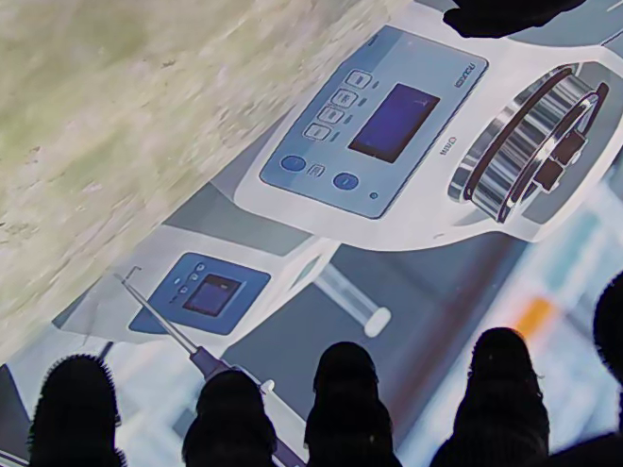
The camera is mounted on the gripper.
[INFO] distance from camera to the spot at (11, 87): 8 inches
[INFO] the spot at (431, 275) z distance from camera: 25 inches
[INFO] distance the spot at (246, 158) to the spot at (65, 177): 14 inches
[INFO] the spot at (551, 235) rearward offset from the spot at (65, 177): 15 inches
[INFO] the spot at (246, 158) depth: 25 inches
